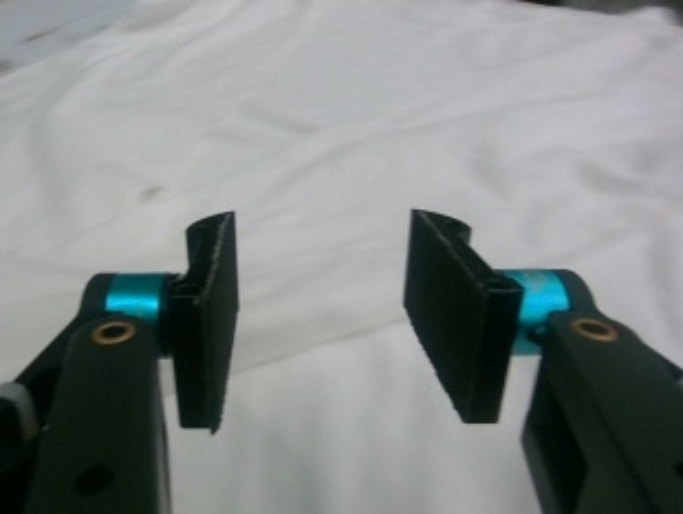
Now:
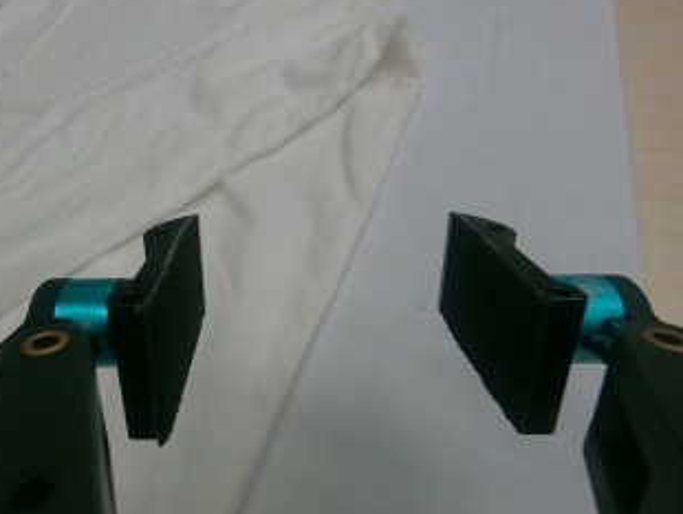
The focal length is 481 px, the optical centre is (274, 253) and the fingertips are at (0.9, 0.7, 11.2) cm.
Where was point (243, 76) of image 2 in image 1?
[530, 156]
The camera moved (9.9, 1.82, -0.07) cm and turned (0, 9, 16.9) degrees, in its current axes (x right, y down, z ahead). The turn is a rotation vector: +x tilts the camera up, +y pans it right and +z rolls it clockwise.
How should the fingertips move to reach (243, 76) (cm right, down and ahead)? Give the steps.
Same point in image 1: (530, 156)
Lens distortion: small
Without the rotation = (530, 156) rotated by (0, -9, -16.9) degrees = (405, 107)
Disparity in x = 405 - 243 = 162 px
Pixels from centre = 405 - 274 = 131 px
Depth = (focal length × move right - pixels from centre × move ahead) / disparity = (481 × 9.9 - 131 × (-0.07)) / 162 = (4761.9 - (-9.17)) / 162 = 4771.07 / 162 = 29.5 cm
Right of the camera = (x - centre x) × depth / focal length = (243 - 274) × 29.5 / 481 = -1.9 cm
Down from the camera = (y - centre y) × depth / focal length = (76 - 253) × 29.5 / 481 = -10.9 cm
From the fingertips = (right, down, depth) - fingertips = (-1.9, -10.9, 29.5) - (0.9, 0.7, 11.2) = (-2.8, -11.6, 18.3) cm
Between the fingers? no
